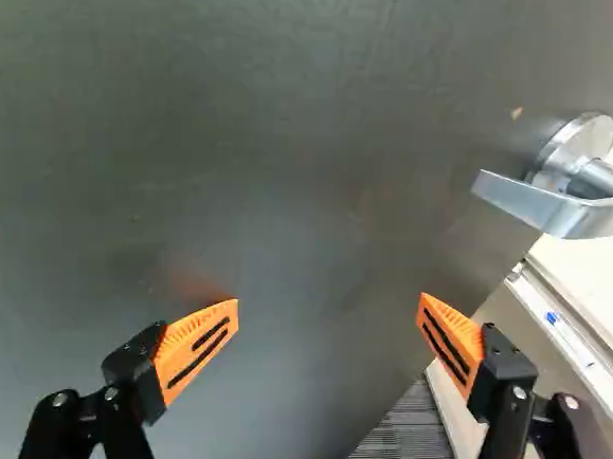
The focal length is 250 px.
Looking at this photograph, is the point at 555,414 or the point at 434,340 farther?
the point at 434,340

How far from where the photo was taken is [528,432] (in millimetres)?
80

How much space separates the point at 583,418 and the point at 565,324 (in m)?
0.623

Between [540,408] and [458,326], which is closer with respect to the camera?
[540,408]

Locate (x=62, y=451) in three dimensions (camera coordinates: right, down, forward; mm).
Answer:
(-81, 74, 78)

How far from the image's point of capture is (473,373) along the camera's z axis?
0.361ft

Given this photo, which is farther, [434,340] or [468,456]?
[468,456]

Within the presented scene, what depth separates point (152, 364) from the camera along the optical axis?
11.2cm

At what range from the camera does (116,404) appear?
96mm

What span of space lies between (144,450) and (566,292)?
77.7 centimetres

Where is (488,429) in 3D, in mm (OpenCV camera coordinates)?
(66, 73, 83)

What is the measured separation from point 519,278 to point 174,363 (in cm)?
77.8

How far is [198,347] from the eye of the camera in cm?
14.8

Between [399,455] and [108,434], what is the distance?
3.504ft

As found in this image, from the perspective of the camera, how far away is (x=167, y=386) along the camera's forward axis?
117 mm

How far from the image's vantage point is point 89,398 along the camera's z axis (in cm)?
10.2

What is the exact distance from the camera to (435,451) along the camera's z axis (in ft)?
2.657

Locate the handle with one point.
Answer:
(566, 195)
